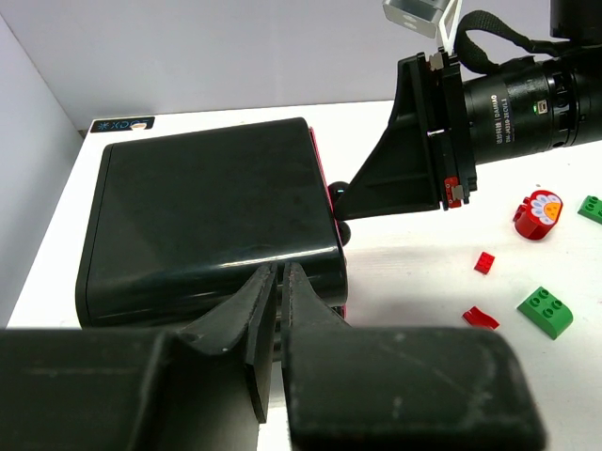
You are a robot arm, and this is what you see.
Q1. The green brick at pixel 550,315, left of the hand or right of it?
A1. Right.

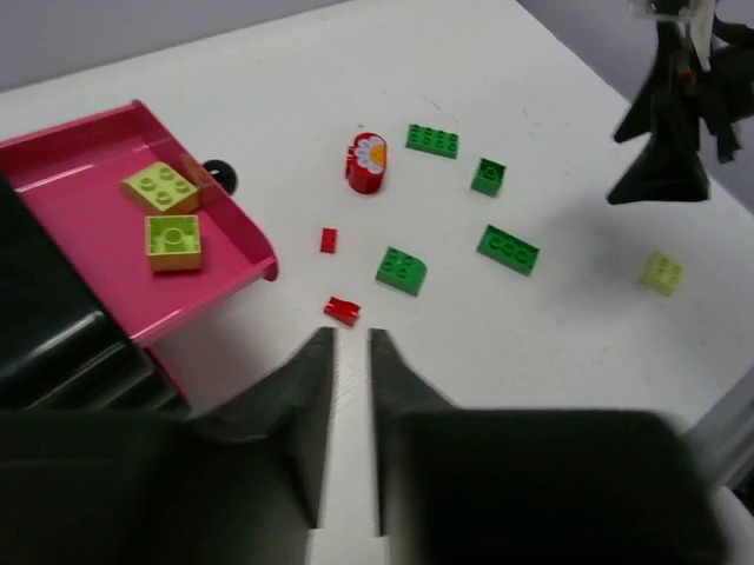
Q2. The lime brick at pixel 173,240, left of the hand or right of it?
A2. Left.

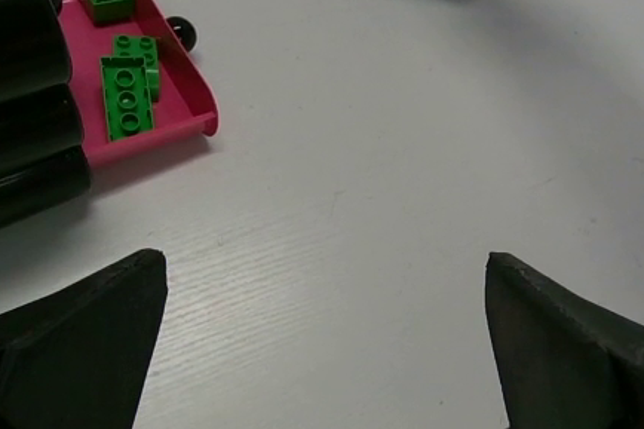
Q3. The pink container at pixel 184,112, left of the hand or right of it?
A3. Left.

